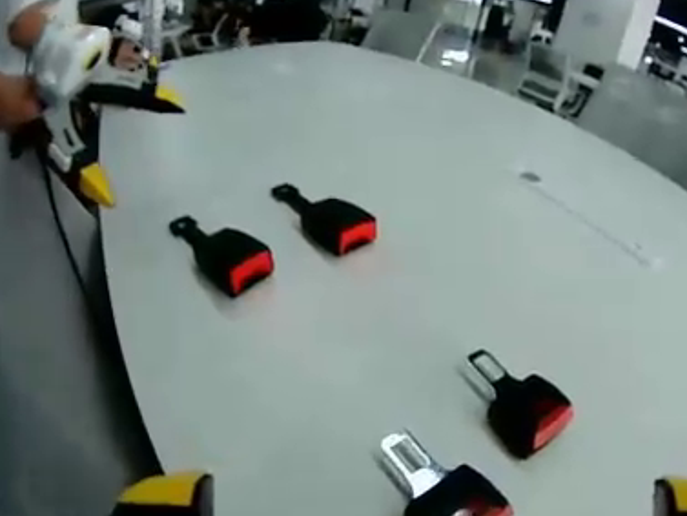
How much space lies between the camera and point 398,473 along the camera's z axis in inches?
8.22

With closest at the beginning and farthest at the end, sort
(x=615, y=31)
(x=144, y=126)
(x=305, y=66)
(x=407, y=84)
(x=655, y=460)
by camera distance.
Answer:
1. (x=655, y=460)
2. (x=144, y=126)
3. (x=407, y=84)
4. (x=305, y=66)
5. (x=615, y=31)

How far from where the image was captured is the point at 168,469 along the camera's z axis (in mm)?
203

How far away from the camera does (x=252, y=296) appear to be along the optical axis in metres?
0.328

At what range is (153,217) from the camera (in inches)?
16.76

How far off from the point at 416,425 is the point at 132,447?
0.668 feet

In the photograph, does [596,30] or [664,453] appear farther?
[596,30]

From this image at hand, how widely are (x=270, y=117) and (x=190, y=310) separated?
512mm

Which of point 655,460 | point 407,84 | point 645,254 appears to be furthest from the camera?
point 407,84

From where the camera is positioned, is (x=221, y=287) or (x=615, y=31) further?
(x=615, y=31)

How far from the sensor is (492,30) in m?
4.201

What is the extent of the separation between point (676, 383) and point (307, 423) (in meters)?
0.348

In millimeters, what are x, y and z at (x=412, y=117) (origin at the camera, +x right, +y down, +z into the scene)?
(133, -296, 759)

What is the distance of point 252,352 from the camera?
0.282m

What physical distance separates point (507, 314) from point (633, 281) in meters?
0.216

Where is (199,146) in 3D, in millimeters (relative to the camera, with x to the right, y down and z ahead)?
(-245, -189, 598)

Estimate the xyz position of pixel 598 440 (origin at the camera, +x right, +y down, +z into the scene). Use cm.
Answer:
(18.9, 13.5, 21.9)

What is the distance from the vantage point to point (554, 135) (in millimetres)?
824

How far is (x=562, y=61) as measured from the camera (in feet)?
9.115

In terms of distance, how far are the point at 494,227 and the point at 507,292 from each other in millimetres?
121

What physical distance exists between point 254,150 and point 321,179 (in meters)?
0.150

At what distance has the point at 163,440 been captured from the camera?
0.219m

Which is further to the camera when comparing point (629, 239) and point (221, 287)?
point (629, 239)
